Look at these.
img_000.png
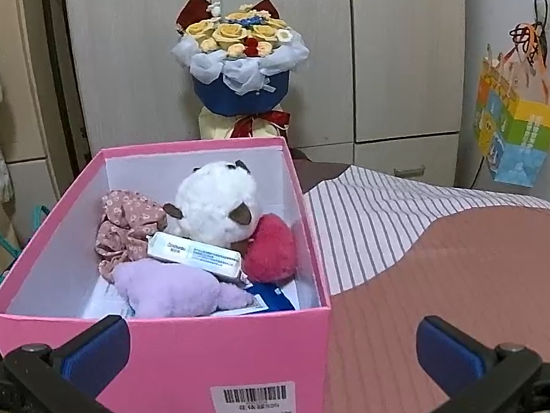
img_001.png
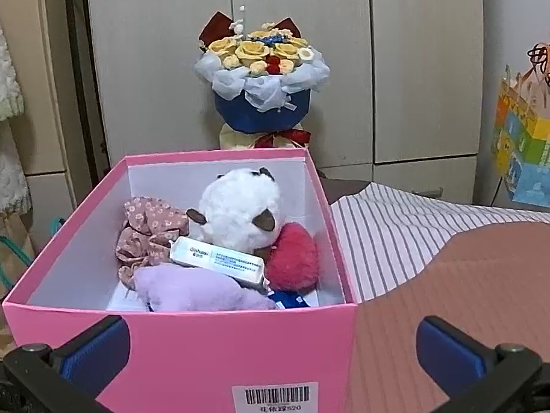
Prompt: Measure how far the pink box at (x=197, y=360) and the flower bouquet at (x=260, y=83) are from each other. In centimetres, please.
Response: approx 65.9 cm

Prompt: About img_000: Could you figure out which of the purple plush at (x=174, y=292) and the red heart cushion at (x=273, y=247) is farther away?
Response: That's the red heart cushion.

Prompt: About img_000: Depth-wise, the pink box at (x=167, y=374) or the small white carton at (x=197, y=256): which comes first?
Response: The closer one is the pink box.

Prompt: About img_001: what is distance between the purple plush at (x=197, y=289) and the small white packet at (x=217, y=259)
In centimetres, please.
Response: approx 4.6 cm

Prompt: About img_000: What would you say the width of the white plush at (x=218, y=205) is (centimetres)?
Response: I'd estimate 7.2 cm.

